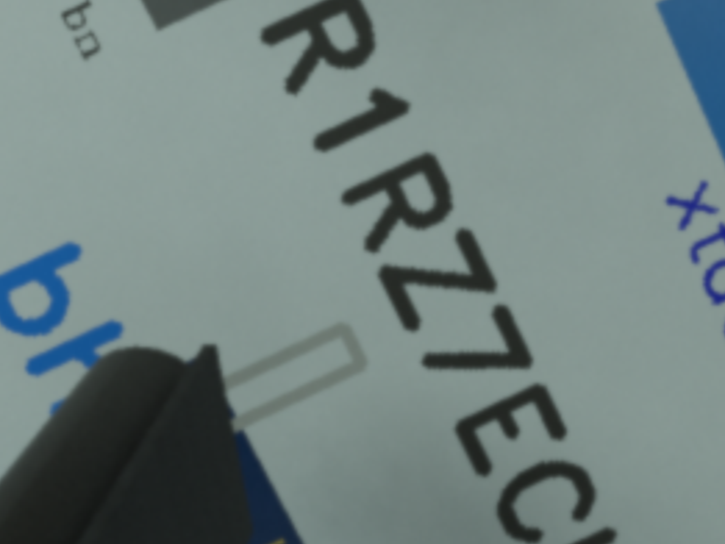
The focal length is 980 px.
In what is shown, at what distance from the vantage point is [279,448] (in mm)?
100

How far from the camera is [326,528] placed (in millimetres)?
101

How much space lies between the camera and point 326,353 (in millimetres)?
99

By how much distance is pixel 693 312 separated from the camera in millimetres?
95

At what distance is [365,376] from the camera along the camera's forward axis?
99 mm
